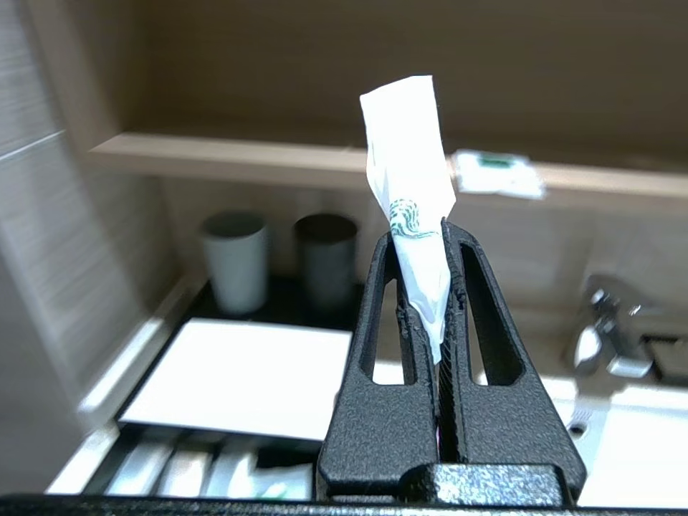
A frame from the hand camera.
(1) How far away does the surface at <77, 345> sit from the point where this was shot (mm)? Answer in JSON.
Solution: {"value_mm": 488}
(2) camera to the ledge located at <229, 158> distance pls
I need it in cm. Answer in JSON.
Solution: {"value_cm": 46.5}
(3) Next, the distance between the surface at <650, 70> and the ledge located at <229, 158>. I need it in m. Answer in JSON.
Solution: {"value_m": 0.464}
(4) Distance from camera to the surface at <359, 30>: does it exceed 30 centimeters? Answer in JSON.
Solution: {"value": true}
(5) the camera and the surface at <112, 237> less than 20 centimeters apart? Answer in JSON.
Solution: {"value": false}
